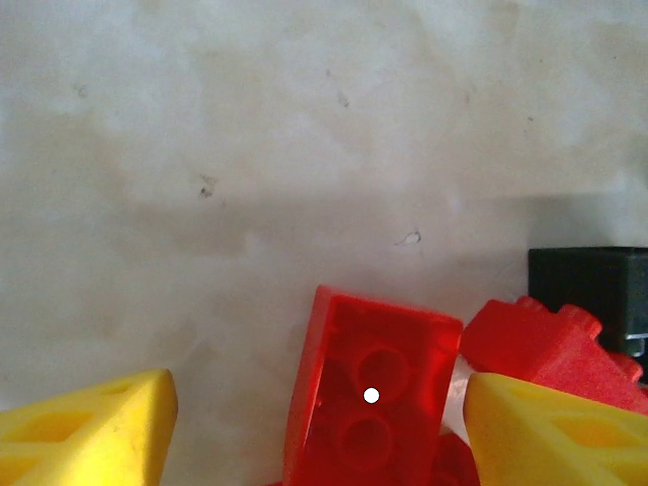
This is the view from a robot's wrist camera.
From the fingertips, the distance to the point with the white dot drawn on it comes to 1.2 centimetres.
